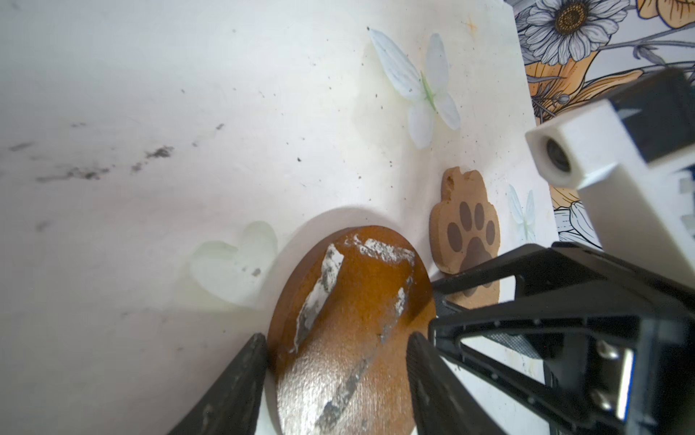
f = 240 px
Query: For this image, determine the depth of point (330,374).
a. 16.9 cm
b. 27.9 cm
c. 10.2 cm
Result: c
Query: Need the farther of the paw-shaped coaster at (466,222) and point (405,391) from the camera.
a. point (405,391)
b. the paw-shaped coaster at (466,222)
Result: b
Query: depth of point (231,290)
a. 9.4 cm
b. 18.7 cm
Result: a
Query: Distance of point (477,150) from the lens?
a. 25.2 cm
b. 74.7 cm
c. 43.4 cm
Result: a
